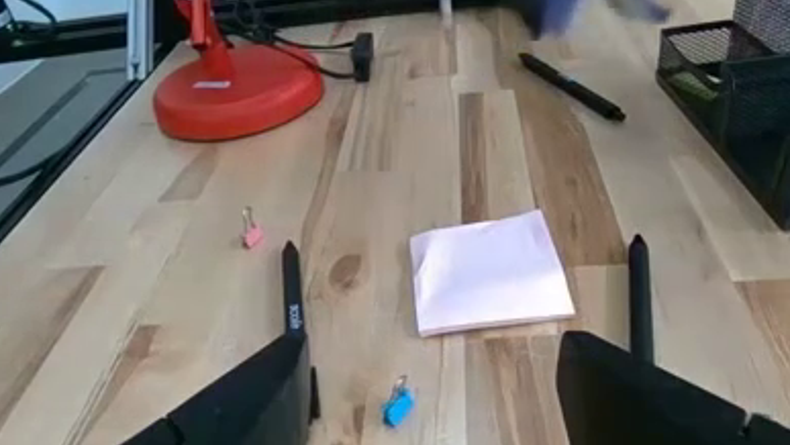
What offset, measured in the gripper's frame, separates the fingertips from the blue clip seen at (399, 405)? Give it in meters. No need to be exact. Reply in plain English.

Approximately 0.01 metres to the left, 0.11 metres down and 0.15 metres forward.

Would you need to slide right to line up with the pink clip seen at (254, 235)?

no

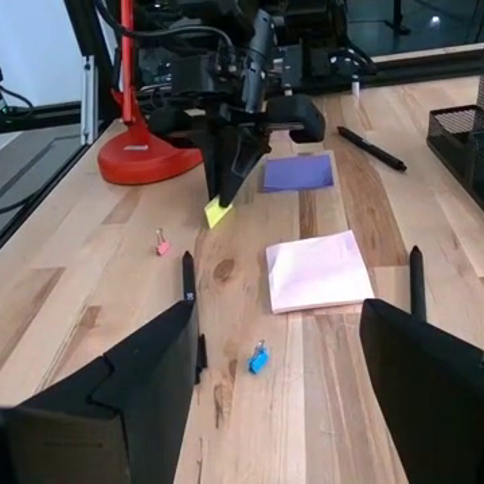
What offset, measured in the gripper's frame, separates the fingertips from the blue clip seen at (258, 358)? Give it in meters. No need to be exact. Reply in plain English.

Approximately 0.00 metres to the left, 0.12 metres down and 0.15 metres forward.

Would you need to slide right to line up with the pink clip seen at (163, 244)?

no

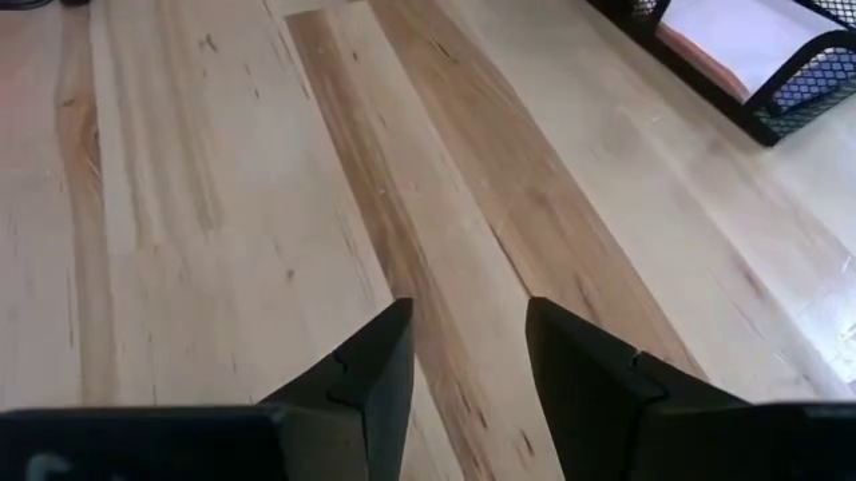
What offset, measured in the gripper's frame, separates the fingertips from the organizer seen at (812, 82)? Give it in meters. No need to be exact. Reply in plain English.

Approximately 0.17 metres to the right, 0.05 metres up and 0.12 metres forward.

